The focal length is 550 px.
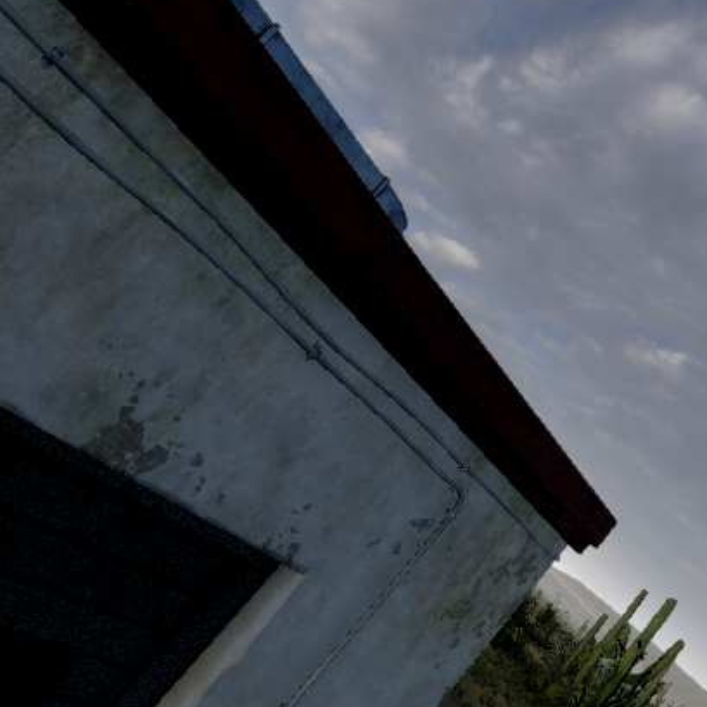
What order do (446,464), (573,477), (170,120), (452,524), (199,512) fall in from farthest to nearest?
(573,477), (452,524), (446,464), (199,512), (170,120)

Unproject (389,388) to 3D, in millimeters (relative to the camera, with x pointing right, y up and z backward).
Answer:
(126, -111, -1999)

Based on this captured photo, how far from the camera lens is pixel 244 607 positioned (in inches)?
87.8

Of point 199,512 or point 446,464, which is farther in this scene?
point 446,464

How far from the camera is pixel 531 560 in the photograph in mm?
2951

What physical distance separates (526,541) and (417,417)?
46.5 inches

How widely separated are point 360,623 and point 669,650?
3025cm

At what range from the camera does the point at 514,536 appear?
279 cm

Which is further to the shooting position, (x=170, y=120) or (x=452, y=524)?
(x=452, y=524)

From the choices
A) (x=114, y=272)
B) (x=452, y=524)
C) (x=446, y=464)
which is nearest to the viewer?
(x=114, y=272)

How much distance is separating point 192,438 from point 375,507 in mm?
839

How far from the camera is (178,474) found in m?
1.72

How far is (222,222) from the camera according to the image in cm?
143

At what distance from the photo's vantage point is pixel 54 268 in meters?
1.30

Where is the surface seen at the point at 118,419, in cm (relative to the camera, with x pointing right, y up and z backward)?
(-65, -17, -155)

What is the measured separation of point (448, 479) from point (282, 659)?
3.06 ft

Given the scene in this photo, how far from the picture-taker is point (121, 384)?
4.95 ft

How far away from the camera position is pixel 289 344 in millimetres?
1718

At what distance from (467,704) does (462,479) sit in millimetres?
17327

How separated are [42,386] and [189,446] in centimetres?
45

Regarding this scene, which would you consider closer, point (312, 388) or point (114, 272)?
point (114, 272)

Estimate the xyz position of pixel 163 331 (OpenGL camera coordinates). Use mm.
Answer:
(-519, 68, -1501)

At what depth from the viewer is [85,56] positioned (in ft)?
3.74
